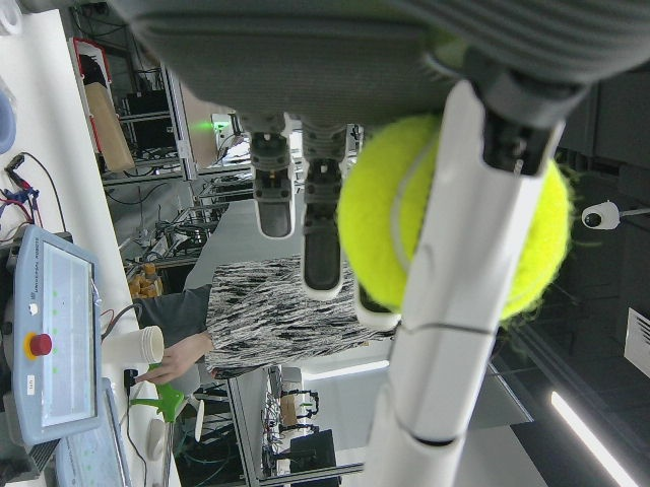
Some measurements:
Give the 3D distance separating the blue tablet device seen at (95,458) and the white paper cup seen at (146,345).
Around 22.8 cm, point to point.

